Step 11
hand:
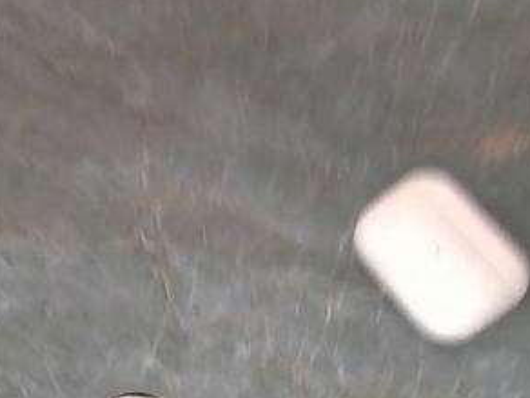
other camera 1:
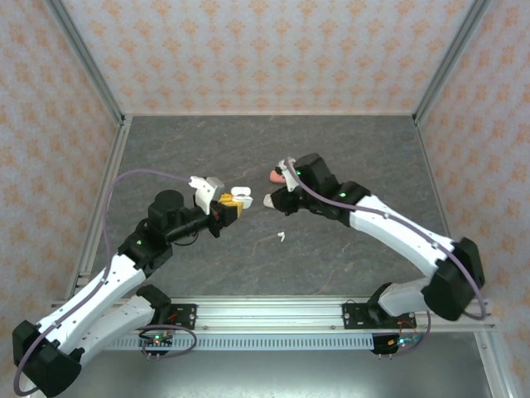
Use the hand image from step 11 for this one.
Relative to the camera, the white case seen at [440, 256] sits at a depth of 26.6 centimetres.
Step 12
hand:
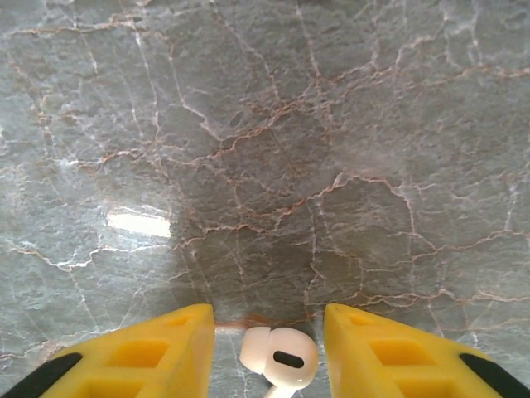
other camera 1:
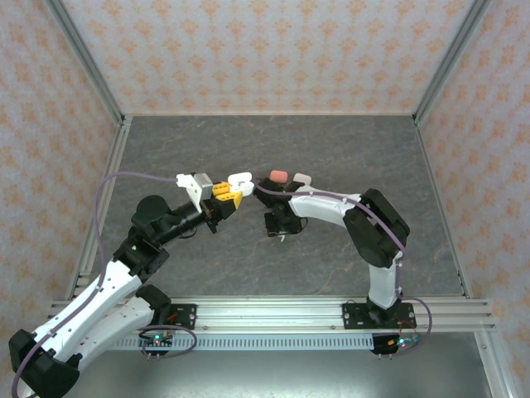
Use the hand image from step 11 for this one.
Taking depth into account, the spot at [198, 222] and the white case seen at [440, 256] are 9.9 centimetres apart.
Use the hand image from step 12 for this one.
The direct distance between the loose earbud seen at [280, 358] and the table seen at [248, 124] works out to 6.1 centimetres.
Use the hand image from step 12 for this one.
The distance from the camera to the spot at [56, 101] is 7.8 centimetres.
